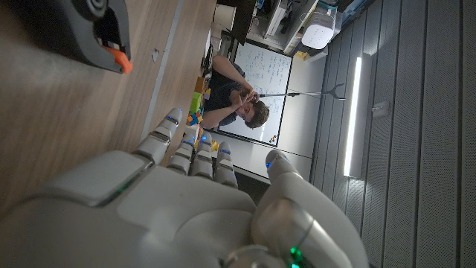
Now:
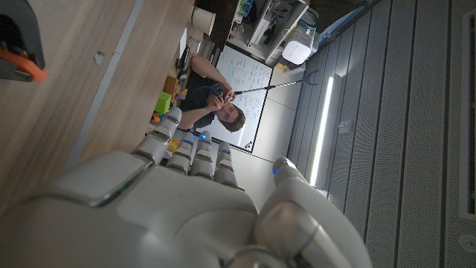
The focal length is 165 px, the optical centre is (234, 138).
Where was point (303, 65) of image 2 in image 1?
[326, 49]
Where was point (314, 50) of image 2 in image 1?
[337, 30]
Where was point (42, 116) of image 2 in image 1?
[121, 111]
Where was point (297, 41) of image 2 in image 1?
[317, 24]
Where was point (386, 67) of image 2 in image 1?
[428, 36]
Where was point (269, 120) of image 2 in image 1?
[292, 111]
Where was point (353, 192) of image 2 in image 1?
[396, 180]
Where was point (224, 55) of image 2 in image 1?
[241, 51]
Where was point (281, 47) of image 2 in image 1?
[300, 33]
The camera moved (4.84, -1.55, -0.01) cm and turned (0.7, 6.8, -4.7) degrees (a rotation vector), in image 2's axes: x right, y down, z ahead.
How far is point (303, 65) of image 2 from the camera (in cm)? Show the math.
In image 1: (326, 49)
Lens distortion: small, but non-square pixels can throw off triangulation
Depth by eye ≈ 249.2 cm
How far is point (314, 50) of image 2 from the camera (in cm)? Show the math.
In image 1: (337, 30)
Lens distortion: small, but non-square pixels can throw off triangulation
Depth by eye ≈ 219.9 cm
